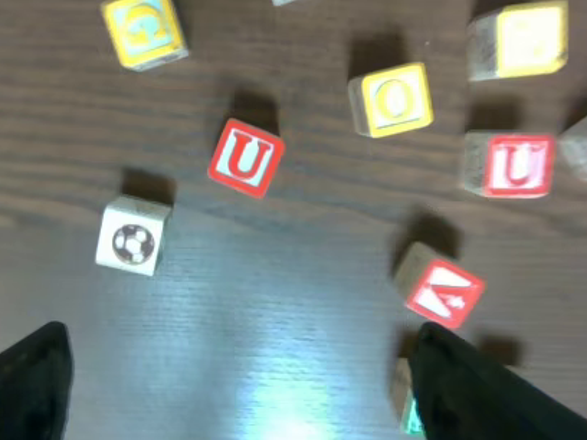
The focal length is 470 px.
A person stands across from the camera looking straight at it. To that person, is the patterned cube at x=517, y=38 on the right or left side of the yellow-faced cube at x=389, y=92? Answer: left
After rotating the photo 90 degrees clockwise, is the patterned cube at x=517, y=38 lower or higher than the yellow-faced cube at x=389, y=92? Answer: lower
